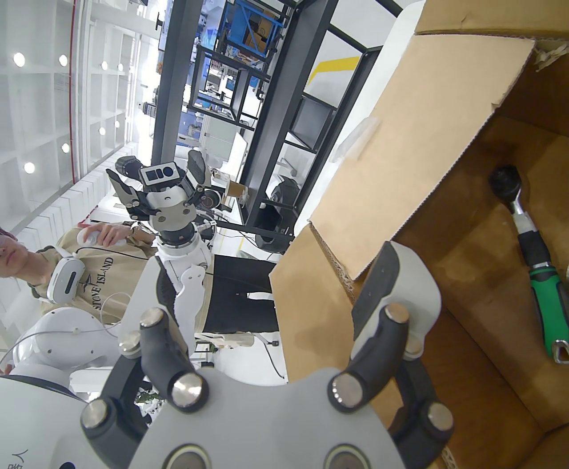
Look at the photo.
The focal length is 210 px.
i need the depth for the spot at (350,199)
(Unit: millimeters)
Around 245mm.
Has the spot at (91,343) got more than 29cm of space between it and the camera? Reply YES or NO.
YES.
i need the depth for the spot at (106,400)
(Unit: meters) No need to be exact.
Around 0.06m.
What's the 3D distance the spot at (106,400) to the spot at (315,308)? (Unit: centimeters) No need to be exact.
Around 21cm.
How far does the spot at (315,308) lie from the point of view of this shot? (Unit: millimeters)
Around 245mm.
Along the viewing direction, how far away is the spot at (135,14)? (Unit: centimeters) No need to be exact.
Around 312cm.
